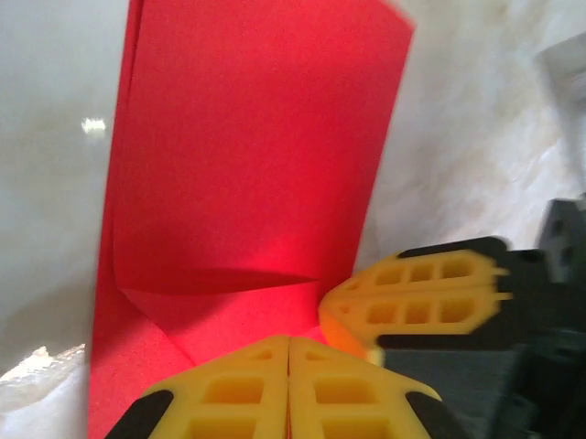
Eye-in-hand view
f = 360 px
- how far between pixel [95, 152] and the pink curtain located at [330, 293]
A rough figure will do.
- can't see any pink curtain
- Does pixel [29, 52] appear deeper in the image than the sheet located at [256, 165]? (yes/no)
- no
